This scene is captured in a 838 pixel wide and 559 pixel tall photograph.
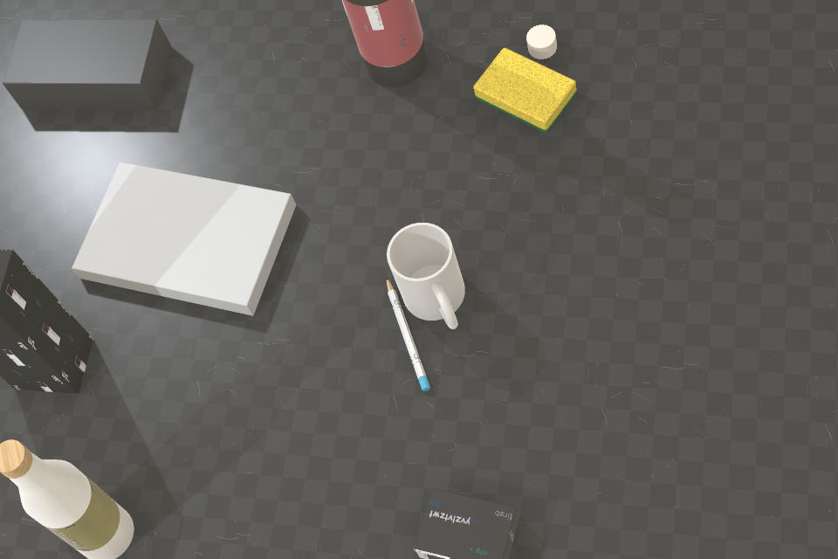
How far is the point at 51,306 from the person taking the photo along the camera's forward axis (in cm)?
140.7

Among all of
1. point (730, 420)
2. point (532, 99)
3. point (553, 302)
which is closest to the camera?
point (730, 420)

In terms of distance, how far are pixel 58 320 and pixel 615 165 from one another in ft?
2.025

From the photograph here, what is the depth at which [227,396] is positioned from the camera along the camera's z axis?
4.747 feet

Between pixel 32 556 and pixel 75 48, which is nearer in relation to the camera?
pixel 32 556

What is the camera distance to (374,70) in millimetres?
1574

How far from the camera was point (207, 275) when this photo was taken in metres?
1.489

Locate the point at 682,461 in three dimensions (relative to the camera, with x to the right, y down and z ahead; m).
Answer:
(0.256, 0.177, 1.331)

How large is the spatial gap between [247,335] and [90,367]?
0.177m

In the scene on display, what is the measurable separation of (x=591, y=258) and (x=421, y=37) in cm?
32.9

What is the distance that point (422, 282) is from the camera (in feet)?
4.493

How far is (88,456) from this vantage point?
1442 mm

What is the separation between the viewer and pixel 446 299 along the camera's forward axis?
1368mm

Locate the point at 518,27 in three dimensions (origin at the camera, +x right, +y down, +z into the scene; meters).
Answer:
(0.117, -0.295, 1.603)

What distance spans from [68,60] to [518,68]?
534mm

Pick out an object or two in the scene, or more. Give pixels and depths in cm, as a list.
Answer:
- mug (423, 260): 146.1 cm
- bottle (67, 502): 126.0 cm

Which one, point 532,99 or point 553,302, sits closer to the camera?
point 553,302

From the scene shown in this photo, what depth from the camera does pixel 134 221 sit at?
1.538 meters
